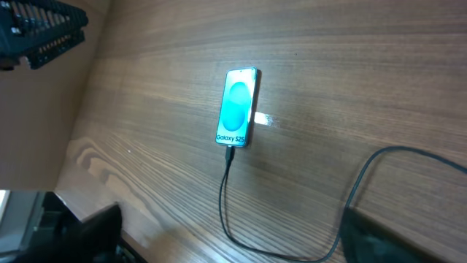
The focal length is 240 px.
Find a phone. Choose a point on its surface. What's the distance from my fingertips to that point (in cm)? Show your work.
Where the fingertips would meet: pixel (230, 217), depth ≈ 9.5 cm
Phone: pixel (238, 95), depth ≈ 43.4 cm
Ahead = object depth - fingertip depth = 43.4 - 9.5 = 33.9 cm
Right of the fingertips ≈ 1.4 cm
Down from the fingertips ≈ -9.9 cm
Straight-line distance = √(ahead² + right² + down²) = √(33.9² + 1.4² + (-9.9)²) = 35.3 cm
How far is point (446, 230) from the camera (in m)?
0.252
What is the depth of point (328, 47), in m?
0.362
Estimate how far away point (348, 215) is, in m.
0.090
